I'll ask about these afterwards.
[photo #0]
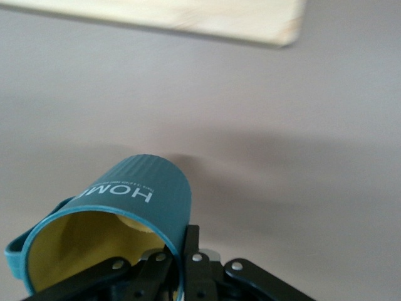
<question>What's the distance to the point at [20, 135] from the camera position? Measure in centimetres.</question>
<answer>26.8 cm</answer>
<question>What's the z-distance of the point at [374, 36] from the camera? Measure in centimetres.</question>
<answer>22.3 cm</answer>
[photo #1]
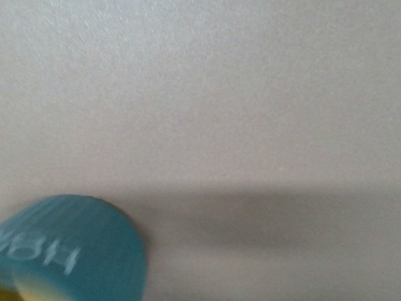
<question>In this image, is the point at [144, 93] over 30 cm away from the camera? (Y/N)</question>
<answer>N</answer>
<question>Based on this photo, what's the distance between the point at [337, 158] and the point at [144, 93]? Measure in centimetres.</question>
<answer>9.7 cm</answer>
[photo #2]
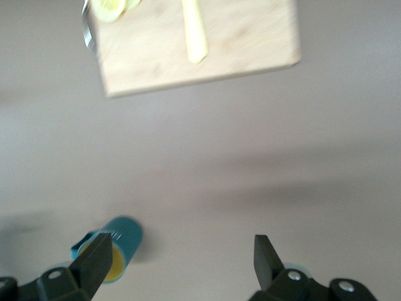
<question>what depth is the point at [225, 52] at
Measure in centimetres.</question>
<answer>40.6 cm</answer>
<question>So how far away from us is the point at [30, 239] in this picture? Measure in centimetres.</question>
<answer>50.7 cm</answer>
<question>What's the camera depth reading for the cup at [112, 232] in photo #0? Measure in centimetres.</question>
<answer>18.6 cm</answer>
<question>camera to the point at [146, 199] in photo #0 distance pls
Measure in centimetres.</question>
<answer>12.2 cm</answer>
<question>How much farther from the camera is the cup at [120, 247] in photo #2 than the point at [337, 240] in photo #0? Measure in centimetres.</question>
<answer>12.4 cm</answer>
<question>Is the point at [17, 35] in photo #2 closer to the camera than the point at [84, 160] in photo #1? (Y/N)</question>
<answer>N</answer>
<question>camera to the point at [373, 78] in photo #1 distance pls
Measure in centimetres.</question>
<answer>20.3 cm</answer>
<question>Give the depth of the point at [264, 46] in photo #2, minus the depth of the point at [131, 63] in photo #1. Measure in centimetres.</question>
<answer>19.9 cm</answer>
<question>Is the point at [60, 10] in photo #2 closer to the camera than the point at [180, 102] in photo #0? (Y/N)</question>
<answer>N</answer>
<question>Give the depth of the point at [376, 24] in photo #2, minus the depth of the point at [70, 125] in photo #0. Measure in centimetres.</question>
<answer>12.6 cm</answer>
